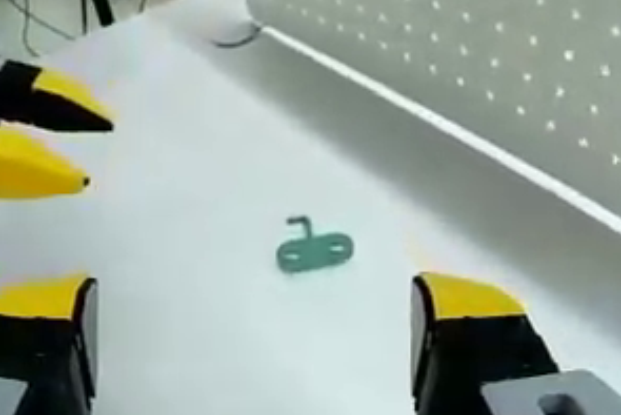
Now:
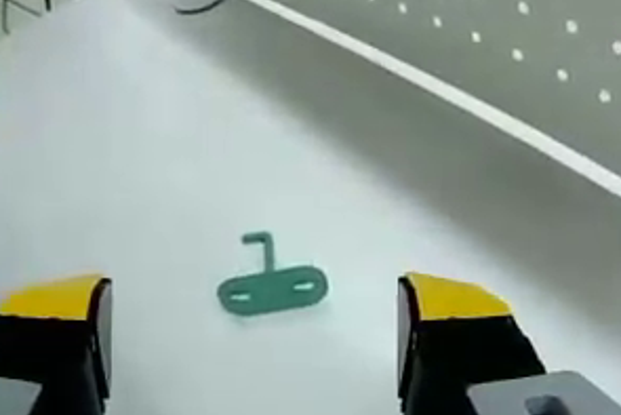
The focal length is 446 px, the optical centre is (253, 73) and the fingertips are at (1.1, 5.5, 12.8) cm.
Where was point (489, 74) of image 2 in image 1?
[488, 118]
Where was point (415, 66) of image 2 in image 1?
[423, 105]
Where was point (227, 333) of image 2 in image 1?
[279, 286]
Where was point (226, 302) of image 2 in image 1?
[281, 260]
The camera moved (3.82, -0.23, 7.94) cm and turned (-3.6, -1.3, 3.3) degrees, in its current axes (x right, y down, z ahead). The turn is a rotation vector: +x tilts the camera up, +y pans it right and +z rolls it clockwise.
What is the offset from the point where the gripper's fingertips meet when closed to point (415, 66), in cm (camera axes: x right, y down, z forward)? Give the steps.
Same point in image 1: (423, 105)
Lens distortion: too large to triangulate
Depth by eye ≈ 26.4 cm
Right of the camera ≈ 10.1 cm
Down from the camera ≈ -0.5 cm
Offset = (right, down, depth) − fingertips = (10.1, -0.5, 26.4) − (1.1, 5.5, 12.8) = (9.0, -6.0, 13.6) cm
Between the fingers? no
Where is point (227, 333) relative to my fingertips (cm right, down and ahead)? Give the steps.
Same point in image 1: (279, 286)
Lens distortion: too large to triangulate
Depth by eye ≈ 16.3 cm
Right of the camera ≈ -1.1 cm
Down from the camera ≈ 10.8 cm
Offset = (right, down, depth) − fingertips = (-1.1, 10.8, 16.3) − (1.1, 5.5, 12.8) = (-2.2, 5.3, 3.5) cm
Between the fingers? no
